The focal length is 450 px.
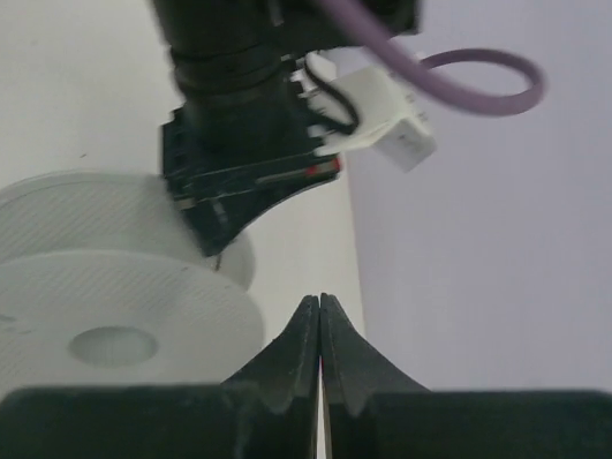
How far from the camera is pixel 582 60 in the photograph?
1.749 feet

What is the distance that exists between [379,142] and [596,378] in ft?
1.347

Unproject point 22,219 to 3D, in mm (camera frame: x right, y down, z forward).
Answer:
(-170, -6, 274)

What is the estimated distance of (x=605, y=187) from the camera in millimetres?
494

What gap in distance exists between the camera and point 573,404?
3.1 cm

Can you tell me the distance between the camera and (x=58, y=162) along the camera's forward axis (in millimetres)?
480

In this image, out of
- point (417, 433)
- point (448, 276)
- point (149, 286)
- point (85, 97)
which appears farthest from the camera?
point (448, 276)

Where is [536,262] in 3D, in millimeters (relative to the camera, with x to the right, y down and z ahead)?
(283, 40, 539)

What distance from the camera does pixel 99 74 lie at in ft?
1.759

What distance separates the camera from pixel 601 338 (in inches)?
18.69

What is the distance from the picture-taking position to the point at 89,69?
529 millimetres

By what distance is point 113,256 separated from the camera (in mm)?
234

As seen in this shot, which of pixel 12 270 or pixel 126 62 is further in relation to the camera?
pixel 126 62

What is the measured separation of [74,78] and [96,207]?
306 mm

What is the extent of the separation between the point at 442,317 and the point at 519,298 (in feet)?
0.374

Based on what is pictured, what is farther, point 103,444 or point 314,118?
point 314,118

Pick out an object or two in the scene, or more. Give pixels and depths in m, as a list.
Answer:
- spool (91,316): 0.269 m

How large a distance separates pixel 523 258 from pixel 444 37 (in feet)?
1.186
